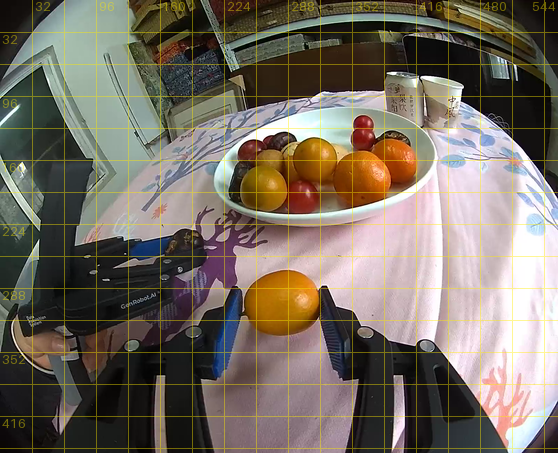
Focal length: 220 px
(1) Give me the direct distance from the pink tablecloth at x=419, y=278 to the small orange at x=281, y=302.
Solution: 9.9 centimeters
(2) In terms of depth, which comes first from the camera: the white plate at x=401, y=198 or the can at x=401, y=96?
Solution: the white plate
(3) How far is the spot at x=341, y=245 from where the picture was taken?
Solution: 16.4 centimeters
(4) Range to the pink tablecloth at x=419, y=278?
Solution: 12.5 centimeters
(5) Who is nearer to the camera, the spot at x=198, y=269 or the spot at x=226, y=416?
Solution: the spot at x=226, y=416
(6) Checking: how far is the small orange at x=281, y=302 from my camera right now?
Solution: 10.2 centimeters
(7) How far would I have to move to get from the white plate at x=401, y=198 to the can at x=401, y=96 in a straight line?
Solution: 22.1 centimeters
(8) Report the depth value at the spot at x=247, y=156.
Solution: 24.8 centimeters
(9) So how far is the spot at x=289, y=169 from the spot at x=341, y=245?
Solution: 8.3 centimeters
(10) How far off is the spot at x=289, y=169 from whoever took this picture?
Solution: 18.9 centimeters
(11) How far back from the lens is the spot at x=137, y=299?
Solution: 10.7 centimeters
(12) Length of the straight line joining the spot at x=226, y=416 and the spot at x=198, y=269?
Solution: 13.5 centimeters
